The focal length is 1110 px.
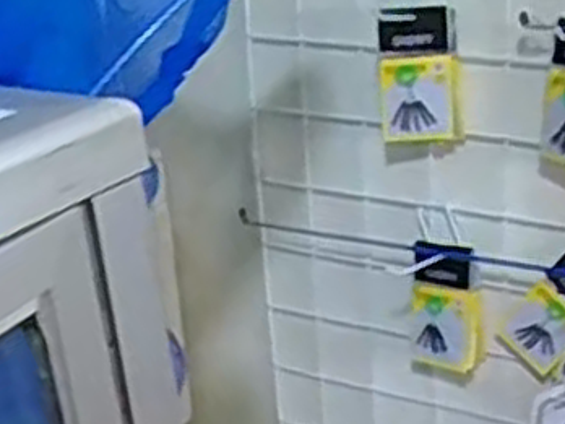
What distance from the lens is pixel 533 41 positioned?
73.3cm

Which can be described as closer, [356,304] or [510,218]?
[510,218]

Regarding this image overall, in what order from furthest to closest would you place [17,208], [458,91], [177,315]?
1. [177,315]
2. [458,91]
3. [17,208]

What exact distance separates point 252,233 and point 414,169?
0.527 feet

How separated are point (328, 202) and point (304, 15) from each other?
0.146m

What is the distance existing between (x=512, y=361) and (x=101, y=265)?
49.7 cm

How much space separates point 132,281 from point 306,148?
446 mm

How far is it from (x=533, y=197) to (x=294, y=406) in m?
0.310

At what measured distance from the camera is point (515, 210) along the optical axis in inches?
30.90

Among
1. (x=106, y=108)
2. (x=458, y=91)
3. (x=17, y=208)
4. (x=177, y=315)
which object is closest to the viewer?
(x=17, y=208)

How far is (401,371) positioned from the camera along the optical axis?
89.3 cm

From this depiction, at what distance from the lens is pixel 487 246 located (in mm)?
806

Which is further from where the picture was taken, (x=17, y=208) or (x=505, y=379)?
(x=505, y=379)

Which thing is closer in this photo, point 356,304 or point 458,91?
point 458,91

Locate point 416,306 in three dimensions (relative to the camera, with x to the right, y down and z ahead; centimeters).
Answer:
(10.1, 7.1, 83.9)

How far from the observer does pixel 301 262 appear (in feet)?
2.972

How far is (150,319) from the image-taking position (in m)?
0.444

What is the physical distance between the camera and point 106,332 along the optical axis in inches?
16.77

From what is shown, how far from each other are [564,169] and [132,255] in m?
0.412

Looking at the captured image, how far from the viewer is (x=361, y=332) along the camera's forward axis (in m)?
0.900

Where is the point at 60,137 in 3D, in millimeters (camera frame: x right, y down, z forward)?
(-78, -26, 398)

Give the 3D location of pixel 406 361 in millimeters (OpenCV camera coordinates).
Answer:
(99, 120, 888)

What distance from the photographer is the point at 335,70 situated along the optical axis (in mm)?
829
